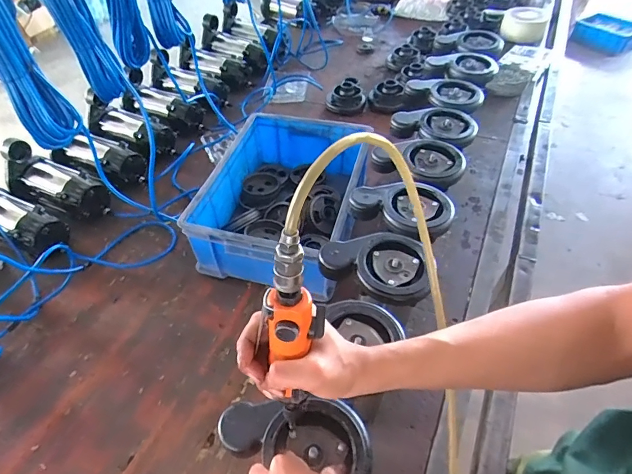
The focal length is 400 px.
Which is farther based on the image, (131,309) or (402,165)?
(131,309)

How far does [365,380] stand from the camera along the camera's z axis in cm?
36.4

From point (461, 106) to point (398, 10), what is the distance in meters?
1.109

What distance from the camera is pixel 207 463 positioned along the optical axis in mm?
578

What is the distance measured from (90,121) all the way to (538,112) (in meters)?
1.287

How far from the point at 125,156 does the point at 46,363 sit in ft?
1.666

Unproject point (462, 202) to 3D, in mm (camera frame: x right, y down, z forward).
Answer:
(342, -81, 955)

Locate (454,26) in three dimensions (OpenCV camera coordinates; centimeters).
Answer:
(50.4, -77.2, 149.2)

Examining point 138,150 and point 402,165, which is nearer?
point 402,165

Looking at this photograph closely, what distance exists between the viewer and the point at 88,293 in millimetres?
778

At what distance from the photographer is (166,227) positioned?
0.899 metres

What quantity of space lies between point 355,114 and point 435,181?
551 mm

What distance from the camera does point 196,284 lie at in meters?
0.795

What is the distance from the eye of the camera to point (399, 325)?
20.76 inches

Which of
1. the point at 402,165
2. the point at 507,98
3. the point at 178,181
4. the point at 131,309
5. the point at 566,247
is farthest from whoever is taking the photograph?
the point at 566,247

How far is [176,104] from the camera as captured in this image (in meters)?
1.117

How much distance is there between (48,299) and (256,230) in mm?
443

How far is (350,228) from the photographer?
2.836 ft

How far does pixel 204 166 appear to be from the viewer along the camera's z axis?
3.492ft

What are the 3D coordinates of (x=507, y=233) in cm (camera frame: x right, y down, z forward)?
(41.5, -0.8, 89.5)

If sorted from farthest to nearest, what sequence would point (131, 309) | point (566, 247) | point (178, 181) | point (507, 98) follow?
point (566, 247)
point (507, 98)
point (178, 181)
point (131, 309)

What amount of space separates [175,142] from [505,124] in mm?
940

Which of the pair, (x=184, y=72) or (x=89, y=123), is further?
(x=184, y=72)
